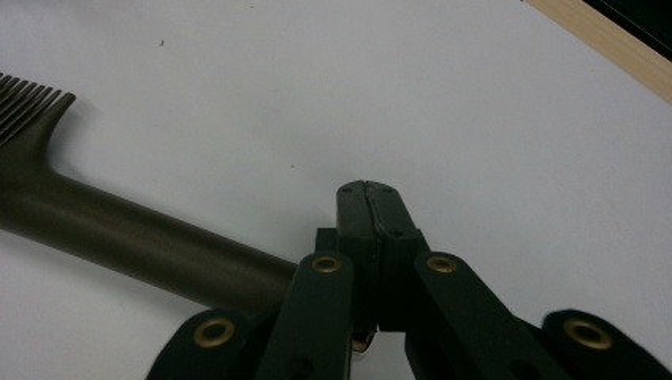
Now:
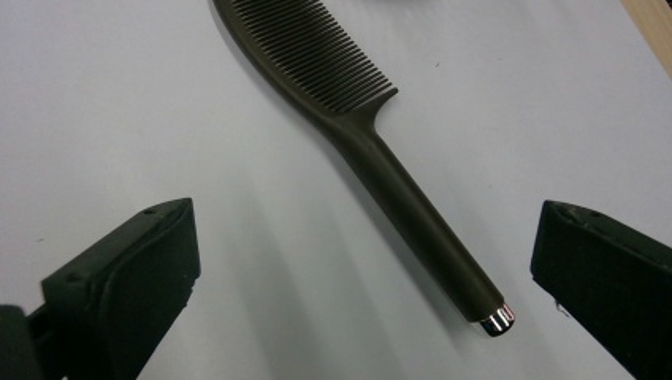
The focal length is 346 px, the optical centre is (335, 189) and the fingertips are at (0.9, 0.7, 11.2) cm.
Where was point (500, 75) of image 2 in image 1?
[257, 25]
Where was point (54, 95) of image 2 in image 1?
out of view
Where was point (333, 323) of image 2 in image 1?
out of view
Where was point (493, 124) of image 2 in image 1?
[269, 85]
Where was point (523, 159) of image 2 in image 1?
[327, 112]
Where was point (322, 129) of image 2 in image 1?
out of view
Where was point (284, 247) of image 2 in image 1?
out of view
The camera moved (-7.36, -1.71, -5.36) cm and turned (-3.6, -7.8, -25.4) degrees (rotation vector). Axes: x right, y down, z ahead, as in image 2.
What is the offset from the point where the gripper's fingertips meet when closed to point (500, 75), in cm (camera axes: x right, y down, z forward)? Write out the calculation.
In image 1: (257, 25)
Lens distortion: small
Corrected for the turn = (257, 25) rotated by (3.6, 7.8, 25.4) degrees = (386, -9)
Disparity in x = 386 - 500 = -114 px
Pixels from centre = 386 - 335 = 51 px
Depth = (focal length × move right - pixels from centre × move ahead) / disparity = (346 × (-7.36) - 51 × (-5.36)) / (-114) = (-2546.56 - (-273.36)) / (-114) = -2273.2 / (-114) = 19.9 cm
Right of the camera = (x - centre x) × depth / focal length = (500 - 335) × 19.9 / 346 = 9.5 cm
Down from the camera = (y - centre y) × depth / focal length = (75 - 189) × 19.9 / 346 = -6.6 cm
Offset = (right, down, depth) - fingertips = (9.5, -6.6, 19.9) - (0.9, 0.7, 11.2) = (8.6, -7.3, 8.7) cm
Between the fingers? no
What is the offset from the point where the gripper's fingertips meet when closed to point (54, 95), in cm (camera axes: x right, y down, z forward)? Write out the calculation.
In image 1: out of view, so can't triangulate
Depth ≈ 14.0 cm
Right of the camera = (x - centre x) × depth / focal length = (54 - 335) × 14.0 / 346 = -11.4 cm
Down from the camera = (y - centre y) × depth / focal length = (95 - 189) × 14.0 / 346 = -3.8 cm
Offset = (right, down, depth) - fingertips = (-11.4, -3.8, 14.0) - (0.9, 0.7, 11.2) = (-12.3, -4.5, 2.8) cm
Between the fingers? no
